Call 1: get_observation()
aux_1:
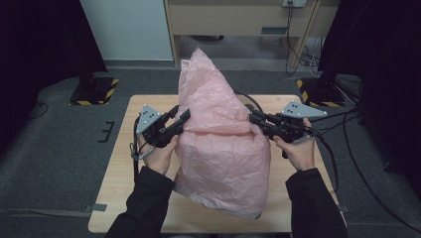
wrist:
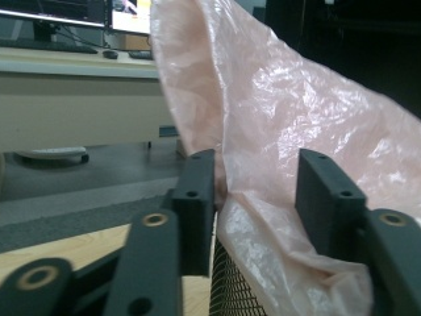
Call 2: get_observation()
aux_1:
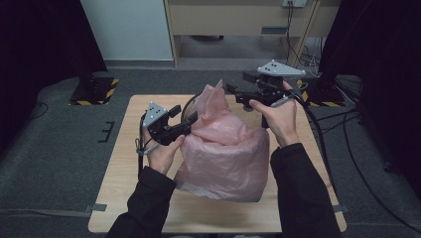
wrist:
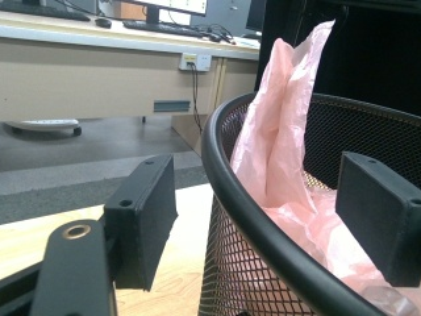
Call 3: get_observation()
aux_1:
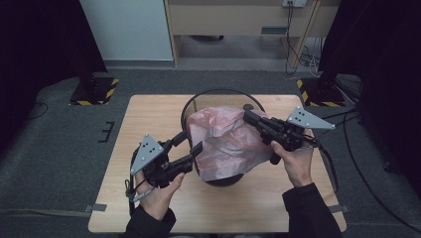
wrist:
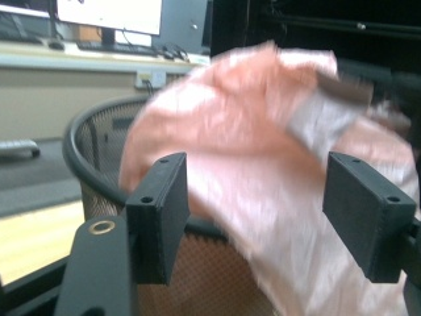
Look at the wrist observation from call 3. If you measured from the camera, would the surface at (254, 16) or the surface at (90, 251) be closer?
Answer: surface at (90, 251)
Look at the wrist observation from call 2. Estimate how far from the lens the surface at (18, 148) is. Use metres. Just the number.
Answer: 1.71
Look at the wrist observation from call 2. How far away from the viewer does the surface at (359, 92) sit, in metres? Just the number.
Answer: 1.29
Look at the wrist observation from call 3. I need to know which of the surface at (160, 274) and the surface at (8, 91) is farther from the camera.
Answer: surface at (8, 91)
